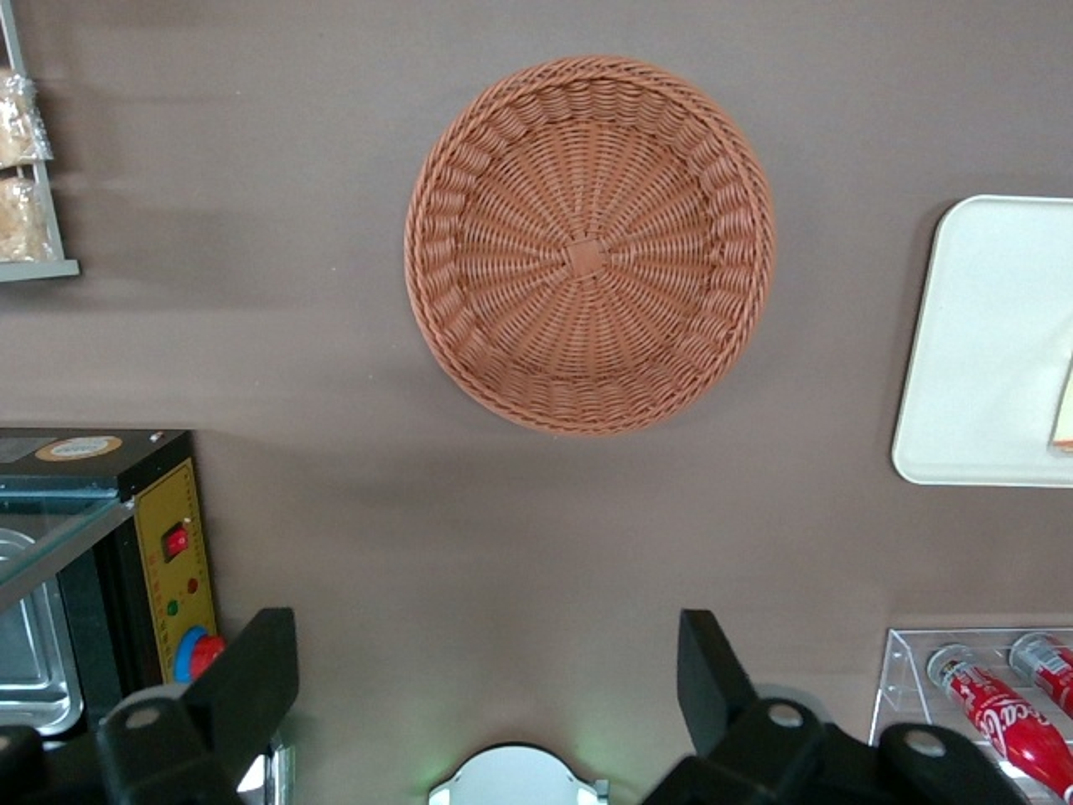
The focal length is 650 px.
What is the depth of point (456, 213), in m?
0.537
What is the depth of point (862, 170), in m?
0.550
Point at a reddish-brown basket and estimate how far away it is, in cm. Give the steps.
Position in the image: (590, 227)
Endpoints: (590, 57), (590, 433)
Size in the image = 433 - 57 = 376 px
Real size ≈ 28.9 cm
Depth = focal length · real size / size in the image = 650 · 28.9 / 376 = 50.0 cm
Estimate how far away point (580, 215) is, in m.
0.541
